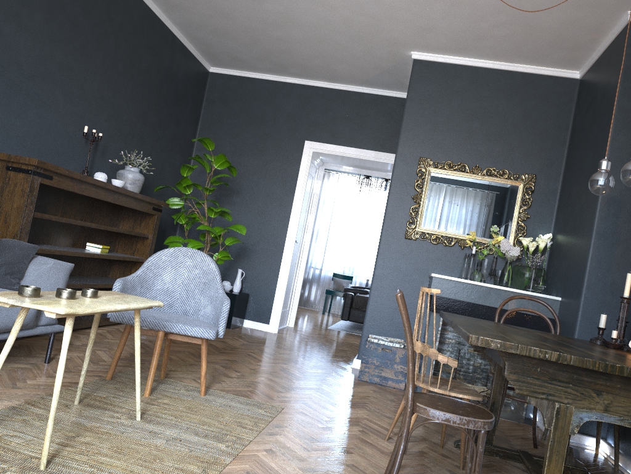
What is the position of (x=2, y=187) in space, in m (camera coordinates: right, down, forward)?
(-1.98, -0.36, 3.45)

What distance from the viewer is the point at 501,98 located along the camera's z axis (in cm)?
501

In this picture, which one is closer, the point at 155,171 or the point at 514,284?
the point at 514,284

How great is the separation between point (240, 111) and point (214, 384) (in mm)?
4056

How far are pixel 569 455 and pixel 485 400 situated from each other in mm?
1570

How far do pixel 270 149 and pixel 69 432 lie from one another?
4750 millimetres

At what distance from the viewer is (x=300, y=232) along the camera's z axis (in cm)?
702

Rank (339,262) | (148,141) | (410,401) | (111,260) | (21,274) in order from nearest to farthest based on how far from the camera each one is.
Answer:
(410,401)
(21,274)
(111,260)
(148,141)
(339,262)

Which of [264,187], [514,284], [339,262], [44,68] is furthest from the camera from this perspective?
[339,262]

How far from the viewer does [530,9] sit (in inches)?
158

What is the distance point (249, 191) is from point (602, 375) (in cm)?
512

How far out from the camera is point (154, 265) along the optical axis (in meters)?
3.24

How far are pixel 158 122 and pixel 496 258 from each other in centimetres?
365

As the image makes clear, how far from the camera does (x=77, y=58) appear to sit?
4.30 m

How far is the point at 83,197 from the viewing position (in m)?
4.62

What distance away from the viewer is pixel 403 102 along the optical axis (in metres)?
6.30

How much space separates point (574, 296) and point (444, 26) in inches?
94.3

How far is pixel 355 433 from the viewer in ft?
9.71

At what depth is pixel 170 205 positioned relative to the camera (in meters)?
5.51

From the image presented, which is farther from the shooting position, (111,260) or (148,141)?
(148,141)

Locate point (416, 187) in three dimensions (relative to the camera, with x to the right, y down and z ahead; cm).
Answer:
(93, -54, 505)

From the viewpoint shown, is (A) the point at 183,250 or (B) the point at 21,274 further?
(A) the point at 183,250

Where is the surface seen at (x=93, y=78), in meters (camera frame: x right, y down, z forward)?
(-1.84, -1.39, 4.53)
